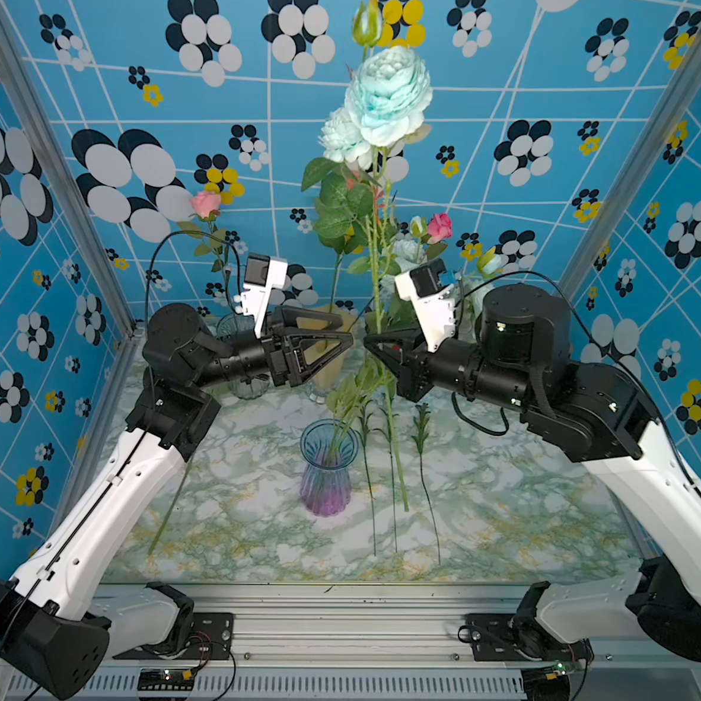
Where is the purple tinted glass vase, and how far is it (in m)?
(328, 447), 0.779 m
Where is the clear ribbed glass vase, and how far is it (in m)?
(240, 325), 0.971 m
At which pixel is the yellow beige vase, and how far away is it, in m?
(330, 378), 0.960 m
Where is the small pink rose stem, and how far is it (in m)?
(440, 226), 0.788 m
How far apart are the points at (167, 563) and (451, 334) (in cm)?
69.0
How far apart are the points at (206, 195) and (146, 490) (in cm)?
63.1
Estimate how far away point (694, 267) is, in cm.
79.1
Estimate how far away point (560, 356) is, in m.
0.402
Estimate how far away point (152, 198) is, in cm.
98.4
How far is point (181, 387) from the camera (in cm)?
50.9
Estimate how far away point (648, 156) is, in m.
0.866
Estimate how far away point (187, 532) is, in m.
0.874
